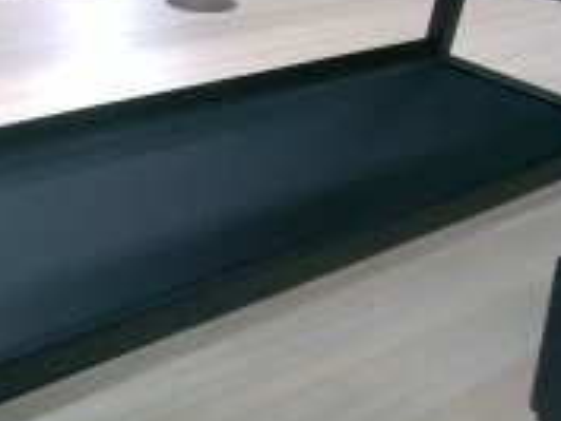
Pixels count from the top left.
[request] From this vantage point, how far off is pixel [264, 416]?
a) 16.5 cm
b) 7.8 cm
[reply] a) 16.5 cm
[request] From this vantage point, how far off is pixel [315, 286]?
a) 75.6 cm
b) 40.2 cm
c) 21.3 cm
[reply] c) 21.3 cm
[request] From this vantage point, how far off is pixel [1, 197]?
a) 15.3 cm
b) 30.6 cm
c) 10.8 cm
d) 21.6 cm
[reply] d) 21.6 cm
[request] From this vantage point, how far off is pixel [160, 1]?
a) 45.3 cm
b) 24.5 cm
[reply] a) 45.3 cm
[request] From this vantage point, how far off is pixel [502, 137]?
a) 30.7 cm
b) 19.5 cm
c) 48.3 cm
[reply] a) 30.7 cm
[request] From this vantage point, how far off is pixel [366, 125]?
a) 30.2 cm
b) 14.8 cm
c) 61.7 cm
[reply] a) 30.2 cm
[request] how far away is pixel [480, 406] from the camera in this shot
a) 18.0 cm
b) 35.6 cm
c) 9.1 cm
d) 4.6 cm
[reply] a) 18.0 cm
[request] Taking depth into account, what's the distance between pixel [315, 286] and pixel [160, 1]?
a) 2.9 cm
b) 6.3 cm
c) 13.8 cm
d) 30.3 cm
[reply] d) 30.3 cm
